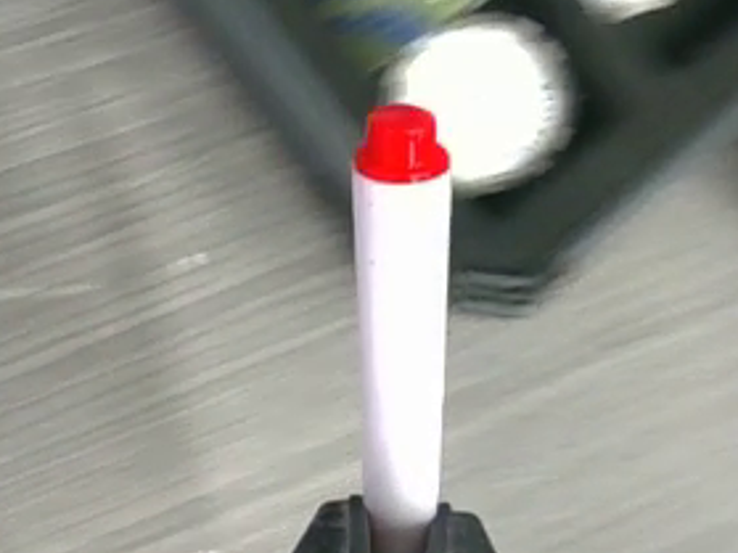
Prompt: What depth does the camera see the spot at pixel (564, 212) at?
A: 19 inches
B: 39 inches
C: 10 inches
Response: C: 10 inches

Prompt: How far off is the spot at pixel (715, 477) from whoever took this picture?
A: 12 inches
B: 18 inches
Response: A: 12 inches

Prompt: depth from camera for the spot at pixel (490, 347)
A: 7 inches
B: 12 inches
C: 29 inches
D: 18 inches
Response: B: 12 inches

Prompt: Work out how far the spot at pixel (244, 85) is from the camera's viewpoint.
A: 2 inches
B: 11 inches
C: 24 inches
D: 5 inches
Response: B: 11 inches

Prompt: Not the pixel distance, the real one: how far is the spot at pixel (490, 347) from the spot at pixel (678, 70)?
A: 3 inches
B: 2 inches
C: 1 inch
Response: A: 3 inches

Prompt: Checking: how far is the spot at pixel (46, 295) from my camera right now?
A: 21 inches
B: 11 inches
C: 41 inches
Response: B: 11 inches

Prompt: What's the depth of the spot at pixel (678, 70) in this frame?
A: 14 inches
B: 10 inches
Response: B: 10 inches

